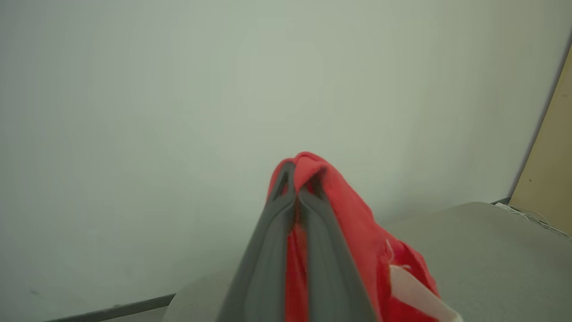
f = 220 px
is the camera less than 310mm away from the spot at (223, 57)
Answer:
No
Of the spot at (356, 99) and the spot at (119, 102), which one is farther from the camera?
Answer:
spot at (356, 99)
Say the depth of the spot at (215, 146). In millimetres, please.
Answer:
633
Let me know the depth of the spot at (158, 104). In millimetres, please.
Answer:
556
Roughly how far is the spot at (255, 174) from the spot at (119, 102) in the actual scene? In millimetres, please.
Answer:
395
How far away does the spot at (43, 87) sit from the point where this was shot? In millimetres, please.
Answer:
481
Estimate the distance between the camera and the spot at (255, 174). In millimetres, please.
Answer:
696
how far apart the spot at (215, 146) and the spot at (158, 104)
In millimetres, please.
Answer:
172
